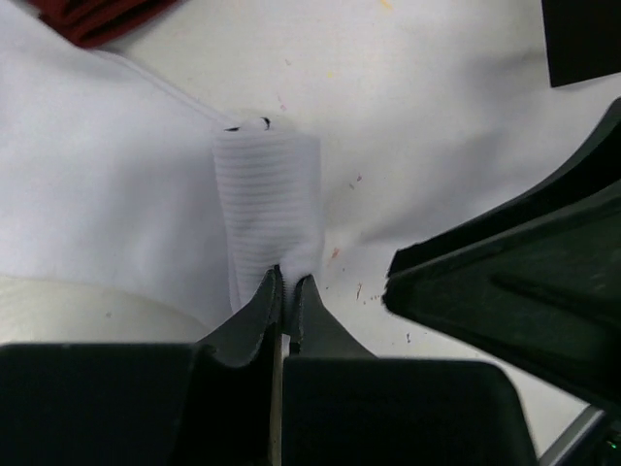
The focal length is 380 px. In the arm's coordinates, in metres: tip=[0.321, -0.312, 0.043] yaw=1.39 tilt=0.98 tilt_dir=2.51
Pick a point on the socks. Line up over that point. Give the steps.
Socks: at (267, 209)
Spot straight below the gripper: (259, 271)
Error right in the image ≈ -0.009 m, after correcting for the viewing angle (in raw pixels, the point is right of the landing spot)
Error up in the image ≈ 0.028 m
Image right, in the arm's axes = (cos(yaw), sin(yaw)) = (cos(1.39), sin(1.39)) = (0.180, 0.984)
Image up, in the arm's axes = (-sin(yaw), cos(yaw)) = (-0.984, 0.180)
Move = error right × image right + error up × image up = -0.009 × (0.180, 0.984) + 0.028 × (-0.984, 0.180) = (-0.029, -0.004) m
Target = tip + move = (0.321, -0.312) + (-0.029, -0.004) = (0.292, -0.316) m
Distance to move = √((-0.029)² + (-0.004)²) = 0.029 m
Already lined up (within 0.02 m)? 0.029 ≥ 0.02, so no
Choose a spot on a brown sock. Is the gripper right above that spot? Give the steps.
Brown sock: at (97, 15)
Spot straight below the gripper: (259, 271)
Error right in the image ≈ -0.066 m
Error up in the image ≈ 0.090 m
Image right, in the arm's axes = (cos(yaw), sin(yaw)) = (cos(1.39), sin(1.39)) = (0.180, 0.984)
Image up, in the arm's axes = (-sin(yaw), cos(yaw)) = (-0.984, 0.180)
Move = error right × image right + error up × image up = -0.066 × (0.180, 0.984) + 0.090 × (-0.984, 0.180) = (-0.100, -0.049) m
Target = tip + move = (0.321, -0.312) + (-0.100, -0.049) = (0.221, -0.361) m
Distance to move = √((-0.100)² + (-0.049)²) = 0.111 m
Lined up (within 0.02 m)? 0.111 ≥ 0.02, so no
